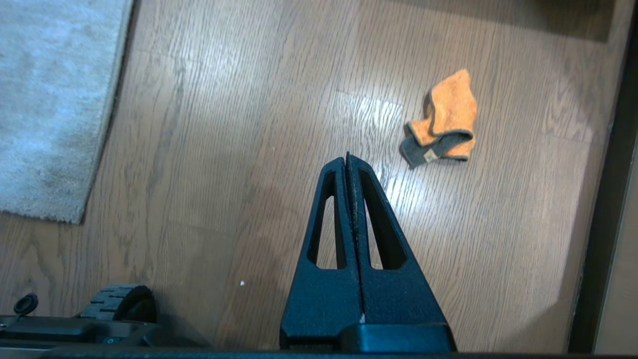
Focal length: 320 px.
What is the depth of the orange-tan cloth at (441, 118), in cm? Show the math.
Actual span ≈ 13.7 cm
Edges: (440, 81), (444, 157)
Apparent span = √((444 - 440)² + (157 - 81)²) = 76 px
Distance = focal length · actual span / apparent span = 320 · 13.7 / 76 = 57.7 cm
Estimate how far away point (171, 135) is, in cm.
59.7
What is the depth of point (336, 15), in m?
0.60
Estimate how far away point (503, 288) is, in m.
0.57
